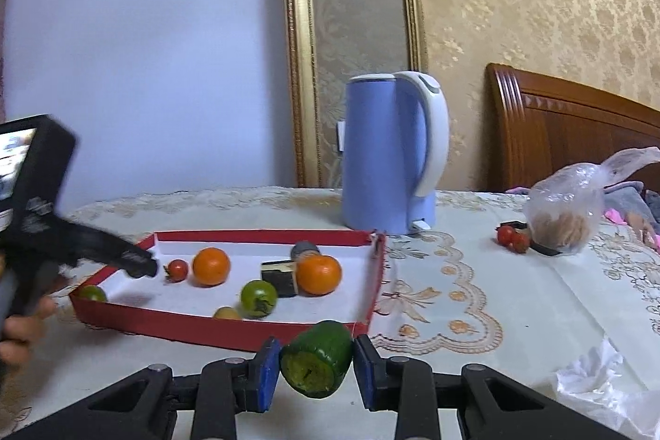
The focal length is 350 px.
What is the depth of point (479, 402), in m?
0.07
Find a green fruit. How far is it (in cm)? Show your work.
Pixel: (259, 296)
Edges: (240, 298), (277, 298)
Apparent size = 277 - 240 = 37 px
Actual size ~ 3.4 cm
Depth = focal length * actual size / apparent size = 350 * 3.4 / 37 = 32.2 cm
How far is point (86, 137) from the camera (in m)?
1.03
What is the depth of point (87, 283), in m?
0.34
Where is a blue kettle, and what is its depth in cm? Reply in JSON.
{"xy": [396, 131], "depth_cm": 44.3}
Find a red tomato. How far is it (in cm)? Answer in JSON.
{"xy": [178, 268], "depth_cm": 38.5}
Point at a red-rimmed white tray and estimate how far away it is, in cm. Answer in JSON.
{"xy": [186, 319], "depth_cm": 27.0}
